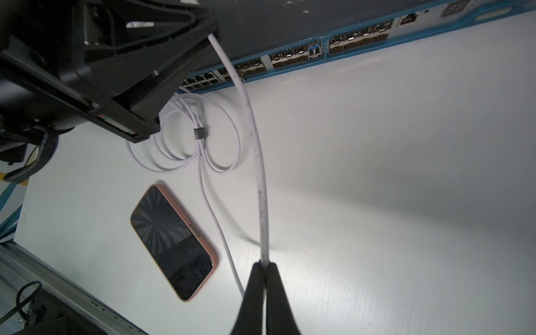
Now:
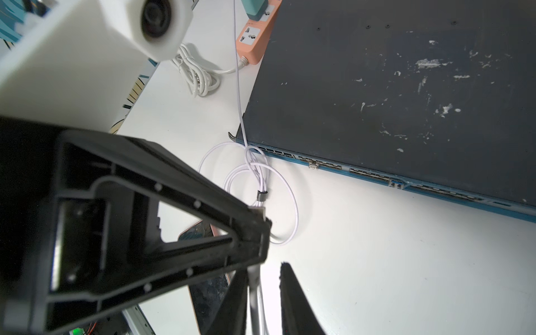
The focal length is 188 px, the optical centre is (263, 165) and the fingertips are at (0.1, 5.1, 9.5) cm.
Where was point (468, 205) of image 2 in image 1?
[386, 46]
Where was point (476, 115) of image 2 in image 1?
out of view
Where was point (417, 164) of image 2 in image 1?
[324, 15]
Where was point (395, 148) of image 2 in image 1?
[301, 13]
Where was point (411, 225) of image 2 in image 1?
[344, 90]
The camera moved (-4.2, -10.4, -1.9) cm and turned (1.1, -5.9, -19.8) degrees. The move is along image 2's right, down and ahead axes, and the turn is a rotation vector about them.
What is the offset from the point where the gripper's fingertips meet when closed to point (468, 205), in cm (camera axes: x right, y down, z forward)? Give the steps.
In image 1: (386, 46)
Lens distortion: small, but non-square pixels can throw off triangulation
Depth by eye ≈ 21.1 cm
Right of the camera ≈ 23.0 cm
Down from the camera ≈ 4.2 cm
From the fingertips = (right, down, depth) - fingertips = (23.0, 4.2, 21.1) - (0.1, 5.1, 9.5) = (22.9, -0.9, 11.6) cm
Between the fingers? no
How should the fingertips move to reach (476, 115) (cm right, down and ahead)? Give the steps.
In image 1: out of view, so can't triangulate
Depth by eye ≈ 19.4 cm
Right of the camera ≈ 22.0 cm
Down from the camera ≈ -4.8 cm
From the fingertips = (right, down, depth) - fingertips = (22.0, -4.8, 19.4) - (0.1, 5.1, 9.5) = (21.9, -9.9, 9.9) cm
Between the fingers? no
